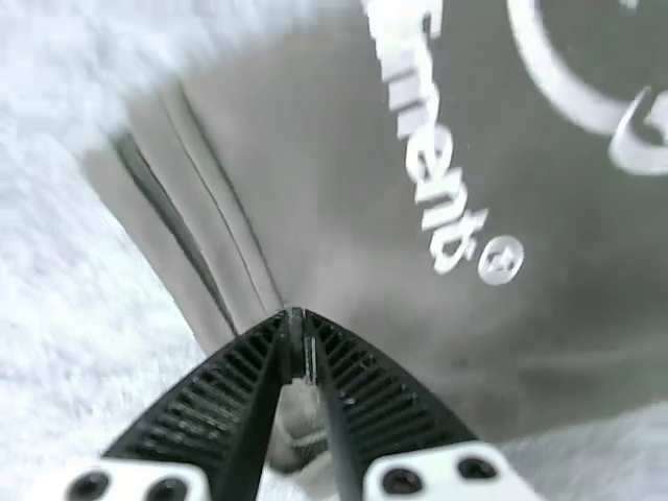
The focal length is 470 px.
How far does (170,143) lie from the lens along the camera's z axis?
147mm

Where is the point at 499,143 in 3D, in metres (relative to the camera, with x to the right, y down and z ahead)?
(0.055, -0.031, 0.147)

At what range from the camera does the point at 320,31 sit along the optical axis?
135 mm

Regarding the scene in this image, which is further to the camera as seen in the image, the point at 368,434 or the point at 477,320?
the point at 477,320

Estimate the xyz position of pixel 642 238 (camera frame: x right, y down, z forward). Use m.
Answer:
(0.103, -0.002, 0.153)

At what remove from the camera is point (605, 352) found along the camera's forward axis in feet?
0.550

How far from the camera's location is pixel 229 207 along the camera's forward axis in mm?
155

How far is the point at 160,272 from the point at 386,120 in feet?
0.298

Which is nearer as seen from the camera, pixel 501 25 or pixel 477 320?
pixel 501 25

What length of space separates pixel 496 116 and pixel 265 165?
0.072m

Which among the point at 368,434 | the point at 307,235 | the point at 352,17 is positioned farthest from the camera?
the point at 307,235

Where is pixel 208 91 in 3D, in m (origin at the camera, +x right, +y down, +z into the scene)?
(-0.034, -0.046, 0.141)

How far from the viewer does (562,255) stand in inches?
6.15

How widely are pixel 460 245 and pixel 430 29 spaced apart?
2.67 inches

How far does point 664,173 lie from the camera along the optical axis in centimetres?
15.0

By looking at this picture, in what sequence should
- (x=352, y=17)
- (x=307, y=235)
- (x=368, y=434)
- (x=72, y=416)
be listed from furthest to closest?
(x=72, y=416) > (x=307, y=235) > (x=352, y=17) > (x=368, y=434)

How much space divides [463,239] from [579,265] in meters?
0.039

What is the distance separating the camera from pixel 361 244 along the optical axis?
0.525 ft

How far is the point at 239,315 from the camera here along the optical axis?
169 mm

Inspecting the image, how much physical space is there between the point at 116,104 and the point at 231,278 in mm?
65

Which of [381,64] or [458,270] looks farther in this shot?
[458,270]

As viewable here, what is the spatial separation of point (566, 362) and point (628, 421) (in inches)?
1.69

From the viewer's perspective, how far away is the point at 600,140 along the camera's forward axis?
146mm
